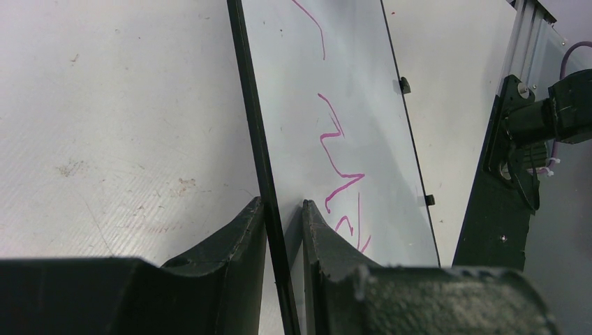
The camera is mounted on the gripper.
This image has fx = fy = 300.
From the tips of the fingers, how far is it to the glossy white whiteboard @ <338, 134>?
Distance is 2.8 inches.
